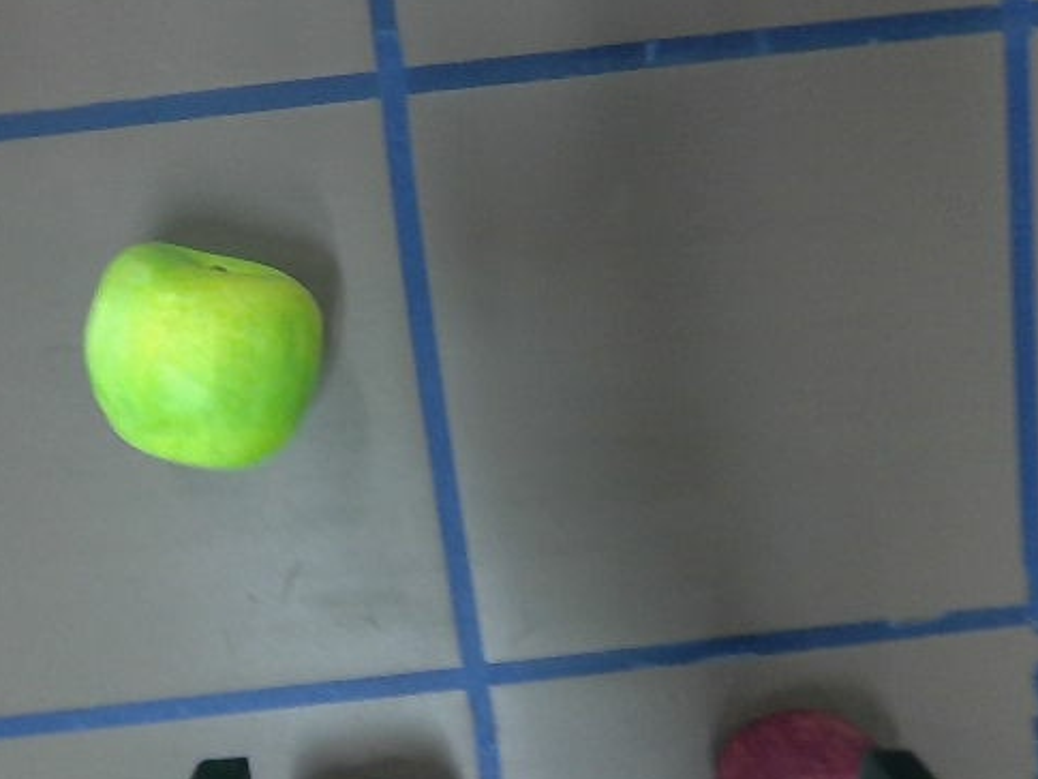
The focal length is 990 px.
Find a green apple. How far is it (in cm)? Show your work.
Pixel: (202, 341)
Edge pixels: (83, 333), (315, 384)
Span in pixels = √((315 − 83)² + (384 − 333)²) = 238 px
Real span ≈ 7.9 cm
Distance from the camera = focal length × real span / span in pixels = 990 × 7.9 / 238 = 32.9 cm
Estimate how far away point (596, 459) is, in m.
0.404
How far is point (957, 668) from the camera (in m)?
0.423
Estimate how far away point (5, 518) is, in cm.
40.4
